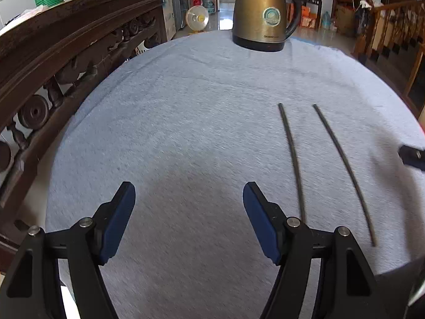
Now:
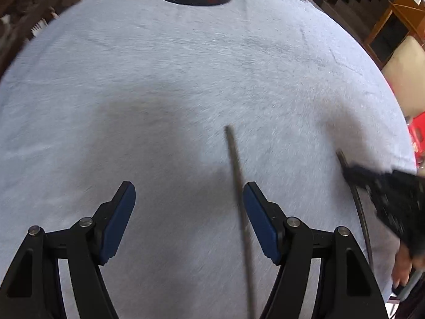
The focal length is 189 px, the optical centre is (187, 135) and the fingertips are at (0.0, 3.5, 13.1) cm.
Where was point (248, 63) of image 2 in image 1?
[291, 98]
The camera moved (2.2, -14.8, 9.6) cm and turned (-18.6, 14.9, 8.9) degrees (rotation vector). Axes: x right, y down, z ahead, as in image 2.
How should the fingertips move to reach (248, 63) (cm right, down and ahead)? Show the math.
In image 1: (291, 98)
Lens distortion: too large to triangulate
Depth ~ 21.3 cm
Right of the camera ~ 7.6 cm
Down from the camera ~ -8.9 cm
From the fingertips = (right, down, depth) - fingertips = (7.6, -8.9, 21.3) - (0.0, 3.5, 13.1) = (7.6, -12.4, 8.2) cm
Between the fingers? no
